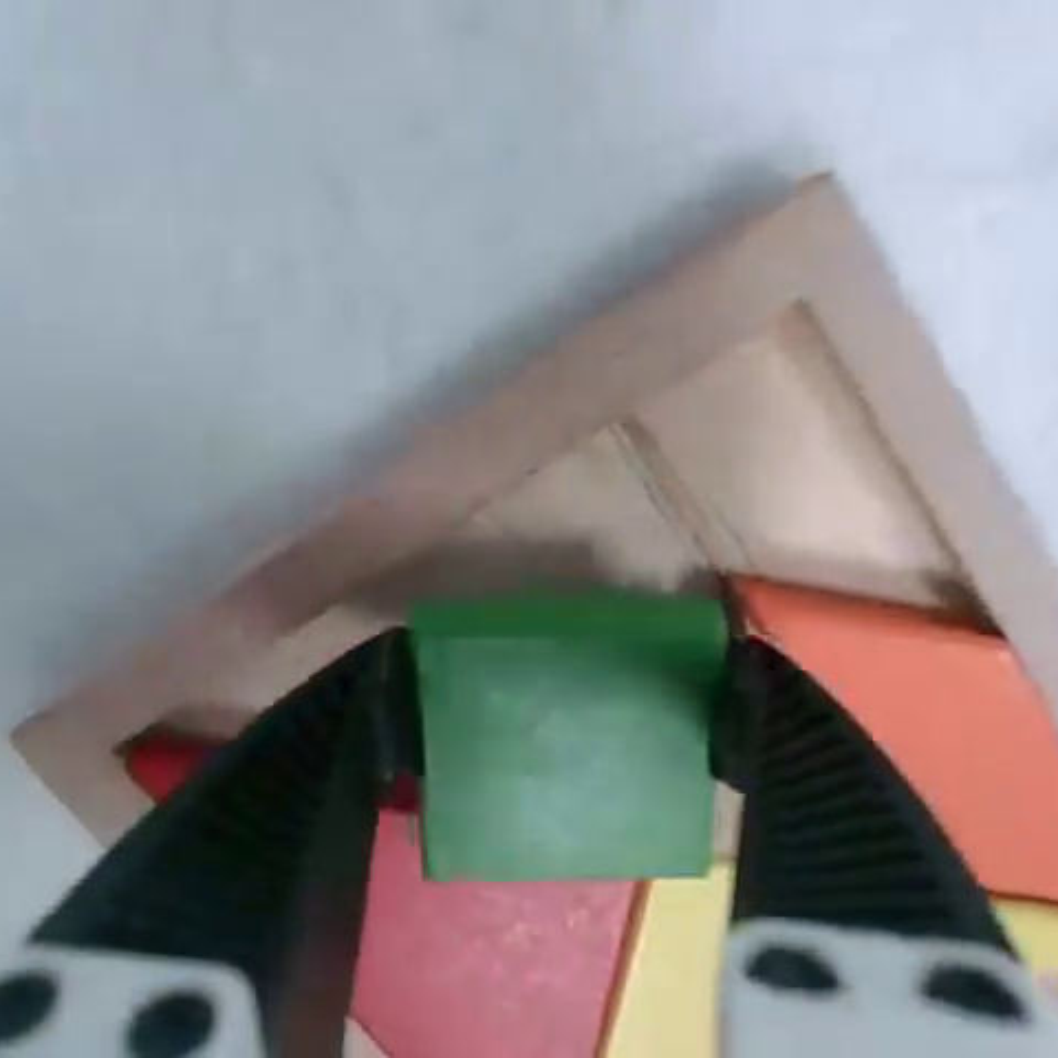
Operator: How about the green square at column 563, row 761, does it exceed 8 cm across?
[A] No
[B] Yes
Robot: A
Operator: Camera-to-tray at column 441, row 481 range?
[A] 40.1 cm
[B] 21.7 cm
[C] 11.7 cm
[D] 74.4 cm
Robot: C
Operator: If you measured straight from the green square at column 563, row 761 to the tray at column 441, row 481 with a ruler, what would you get?
[A] 3.6 cm
[B] 6.5 cm
[C] 11.6 cm
[D] 2.0 cm
Robot: A
